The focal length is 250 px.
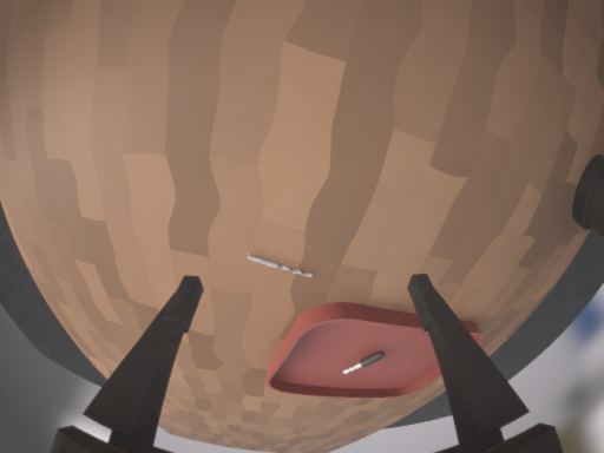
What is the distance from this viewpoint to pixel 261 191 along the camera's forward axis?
15.8cm

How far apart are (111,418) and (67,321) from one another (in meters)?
0.402

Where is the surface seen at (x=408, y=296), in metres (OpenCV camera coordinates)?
(0.100, 0.066, 0.215)

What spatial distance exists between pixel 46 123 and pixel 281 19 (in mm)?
200

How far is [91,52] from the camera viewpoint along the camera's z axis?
0.319 ft

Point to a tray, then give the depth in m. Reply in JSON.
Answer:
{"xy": [353, 345], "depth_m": 0.252}

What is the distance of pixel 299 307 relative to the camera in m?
0.219

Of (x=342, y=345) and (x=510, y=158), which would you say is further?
(x=342, y=345)

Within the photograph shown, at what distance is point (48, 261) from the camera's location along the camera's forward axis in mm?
197

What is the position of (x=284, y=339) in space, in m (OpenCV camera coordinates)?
(-0.018, 0.119, 0.248)

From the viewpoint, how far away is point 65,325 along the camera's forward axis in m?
0.278

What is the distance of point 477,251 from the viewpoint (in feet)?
0.620

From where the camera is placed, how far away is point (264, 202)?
16.3 cm

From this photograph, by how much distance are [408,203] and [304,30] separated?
128 millimetres

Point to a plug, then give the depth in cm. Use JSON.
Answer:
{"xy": [366, 361], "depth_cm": 26.1}

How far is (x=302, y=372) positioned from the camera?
0.289 meters

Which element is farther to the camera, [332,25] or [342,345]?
[342,345]

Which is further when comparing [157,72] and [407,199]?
[407,199]

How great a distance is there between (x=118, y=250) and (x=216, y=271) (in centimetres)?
9.7
